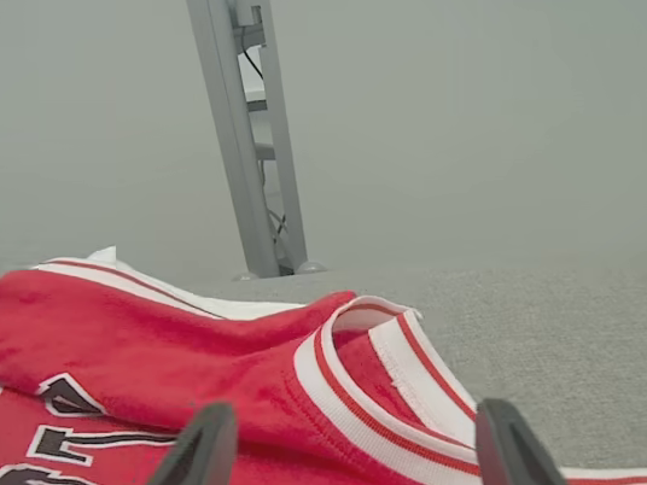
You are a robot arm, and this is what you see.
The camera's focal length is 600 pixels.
How far are the slim grey metal post at (231, 89) and point (373, 130) from each other?
Around 14.9 cm.
If I'm looking through this camera, how far away is the slim grey metal post at (231, 89)?
Looks like 62.4 cm.
How much is the distance from point (472, 50) to point (33, 202)?
That's roughly 47.6 cm.
Do you think point (621, 1) or point (205, 252) is closer to the camera?
Point (621, 1) is closest.
Find the depth of point (519, 205).
That's 67.3 cm.
Judge whether point (134, 210) lies more than 29 cm away from the camera.
Yes
